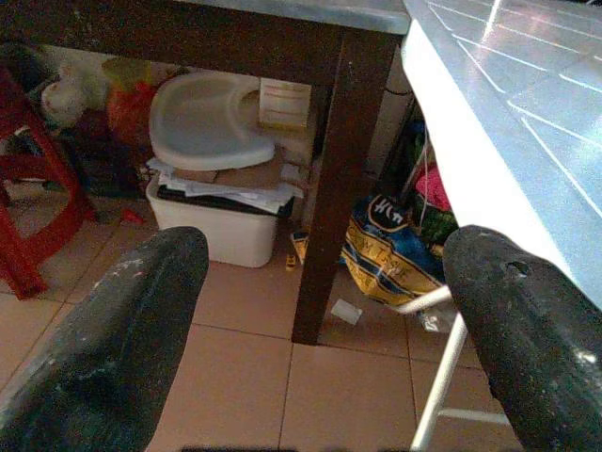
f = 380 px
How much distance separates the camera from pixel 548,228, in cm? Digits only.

14.8

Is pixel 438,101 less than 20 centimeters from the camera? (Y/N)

N

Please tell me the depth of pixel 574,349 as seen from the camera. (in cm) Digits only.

5.9

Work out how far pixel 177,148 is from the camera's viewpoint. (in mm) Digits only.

861

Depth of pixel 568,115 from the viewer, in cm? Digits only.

23.8

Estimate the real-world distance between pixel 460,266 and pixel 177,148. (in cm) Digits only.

85.5

